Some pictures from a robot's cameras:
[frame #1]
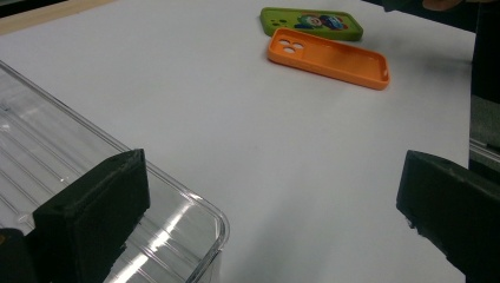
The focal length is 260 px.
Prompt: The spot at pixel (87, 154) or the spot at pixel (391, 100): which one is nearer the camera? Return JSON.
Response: {"result": "spot at pixel (87, 154)"}

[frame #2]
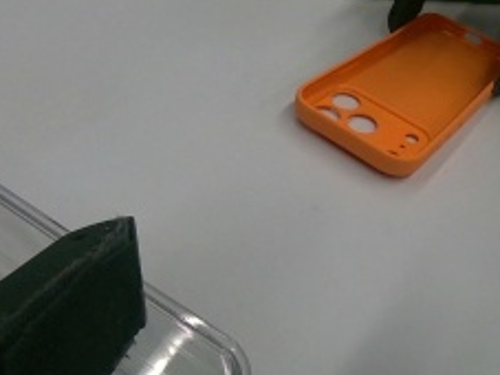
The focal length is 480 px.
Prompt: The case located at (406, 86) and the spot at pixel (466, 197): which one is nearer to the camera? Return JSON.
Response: {"result": "spot at pixel (466, 197)"}

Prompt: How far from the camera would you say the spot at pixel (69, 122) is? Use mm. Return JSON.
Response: {"result_mm": 258}

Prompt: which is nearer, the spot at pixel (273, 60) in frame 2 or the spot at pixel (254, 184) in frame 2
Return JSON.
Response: {"result": "spot at pixel (254, 184) in frame 2"}

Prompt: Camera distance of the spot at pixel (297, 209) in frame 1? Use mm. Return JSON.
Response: {"result_mm": 195}

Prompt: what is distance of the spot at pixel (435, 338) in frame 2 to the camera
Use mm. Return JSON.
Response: {"result_mm": 177}

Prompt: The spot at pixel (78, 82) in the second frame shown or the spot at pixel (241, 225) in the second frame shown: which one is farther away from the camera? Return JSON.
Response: {"result": "spot at pixel (78, 82) in the second frame shown"}

